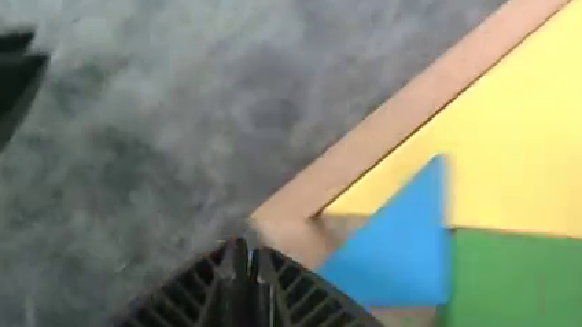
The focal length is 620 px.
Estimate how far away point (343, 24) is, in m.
0.164
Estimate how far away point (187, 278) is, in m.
0.115
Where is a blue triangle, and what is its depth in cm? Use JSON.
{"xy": [391, 247], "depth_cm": 15.0}
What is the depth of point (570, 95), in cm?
15.8
